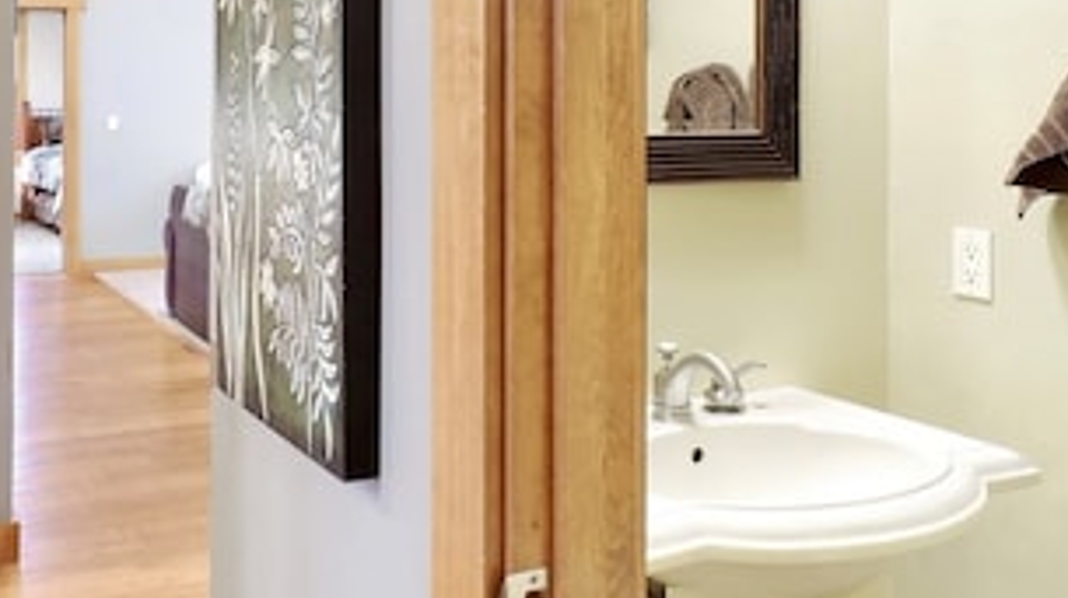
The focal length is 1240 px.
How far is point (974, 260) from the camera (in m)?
1.963
